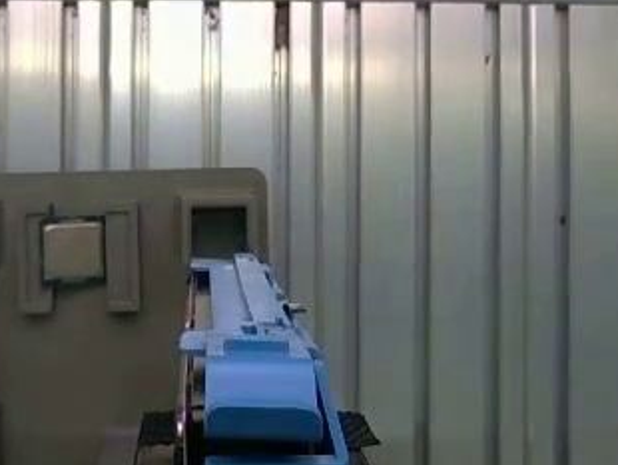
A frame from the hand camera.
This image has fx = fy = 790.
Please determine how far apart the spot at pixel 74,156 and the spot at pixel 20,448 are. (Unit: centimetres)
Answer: 16.3 centimetres
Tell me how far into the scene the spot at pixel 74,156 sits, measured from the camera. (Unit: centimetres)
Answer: 43.1 centimetres
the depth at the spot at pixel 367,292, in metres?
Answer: 0.463 metres
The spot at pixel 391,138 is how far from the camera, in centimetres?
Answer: 45.8 centimetres
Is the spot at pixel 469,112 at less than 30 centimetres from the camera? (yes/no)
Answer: No
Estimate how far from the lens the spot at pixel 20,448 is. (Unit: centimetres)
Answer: 43.1 centimetres
